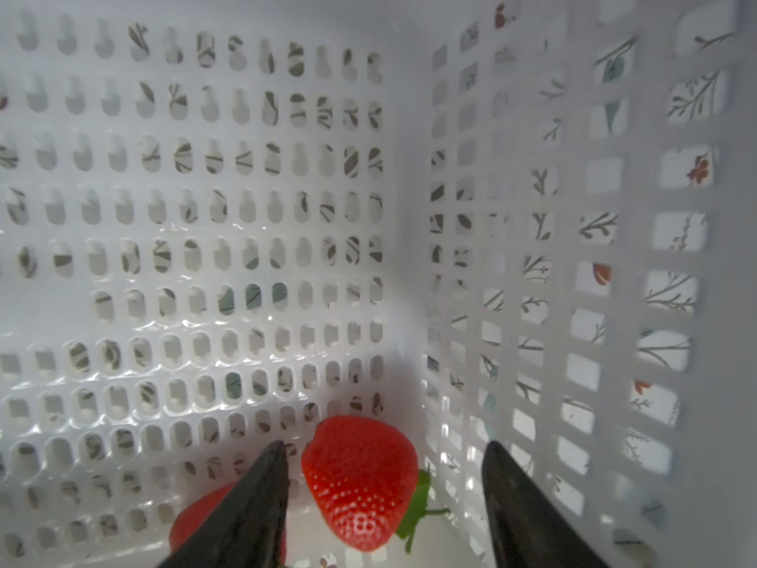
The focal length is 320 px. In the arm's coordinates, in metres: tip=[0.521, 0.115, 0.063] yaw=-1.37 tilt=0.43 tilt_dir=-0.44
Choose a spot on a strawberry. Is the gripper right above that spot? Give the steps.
Strawberry: at (360, 481)
Spot straight below the gripper: (365, 393)
Offset right in the picture ≈ -0.006 m
Offset up in the picture ≈ -0.019 m
Picture right, in the arm's axes = (cos(yaw), sin(yaw)) = (cos(-1.37), sin(-1.37)) = (0.199, -0.980)
Picture up, in the arm's axes = (-sin(yaw), cos(yaw)) = (0.980, 0.199)
Move = offset right * picture right + offset up * picture up = -0.006 * (0.199, -0.980) + (-0.019) * (0.980, 0.199) = (-0.020, 0.002) m
Target = tip + move = (0.521, 0.115) + (-0.020, 0.002) = (0.501, 0.117) m
Length of the move = sqrt((-0.020)^2 + 0.002^2) = 0.02010 m
Lined up (within 0.02 m)? 0.02010 >= 0.02, so no
